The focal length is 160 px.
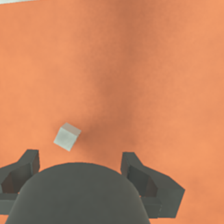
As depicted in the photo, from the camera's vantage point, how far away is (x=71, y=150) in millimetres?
265

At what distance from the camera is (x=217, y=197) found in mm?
272

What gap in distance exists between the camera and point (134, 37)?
232mm

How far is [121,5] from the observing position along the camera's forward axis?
0.225 metres

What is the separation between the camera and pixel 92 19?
0.228 m

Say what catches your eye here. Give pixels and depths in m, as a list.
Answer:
- cube (67, 136): 0.231 m

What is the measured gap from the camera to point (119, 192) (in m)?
0.069

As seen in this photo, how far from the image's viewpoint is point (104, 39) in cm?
23.3

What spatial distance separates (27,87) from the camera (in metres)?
0.247
